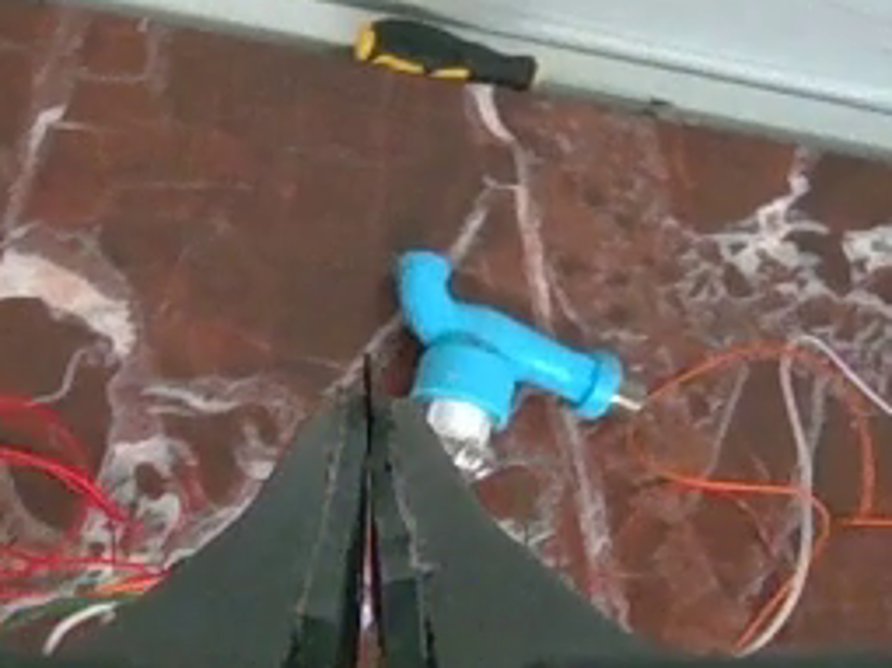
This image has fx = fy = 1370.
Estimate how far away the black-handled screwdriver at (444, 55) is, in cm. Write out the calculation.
Actual size ~ 8.0 cm
Edges: (361, 32), (533, 81)
Size in pixels = sqrt((533 - 361)**2 + (81 - 32)**2) = 179 px
Distance from the camera = focal length * actual size / size in pixels = 1370 * 8.0 / 179 = 61.2 cm
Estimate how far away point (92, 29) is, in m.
0.547
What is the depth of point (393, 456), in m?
0.124
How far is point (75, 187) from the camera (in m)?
0.523
